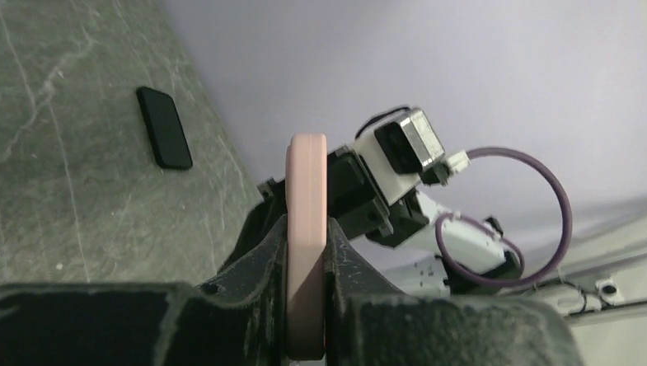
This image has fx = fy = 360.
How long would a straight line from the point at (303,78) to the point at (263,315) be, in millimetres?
About 790 millimetres
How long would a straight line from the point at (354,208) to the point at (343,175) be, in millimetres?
About 27 millimetres
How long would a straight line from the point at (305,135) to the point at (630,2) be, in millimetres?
About 901 millimetres
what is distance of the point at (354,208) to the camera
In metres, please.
About 0.269 metres
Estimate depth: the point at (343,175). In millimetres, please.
About 264 millimetres
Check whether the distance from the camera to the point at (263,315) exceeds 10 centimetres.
No
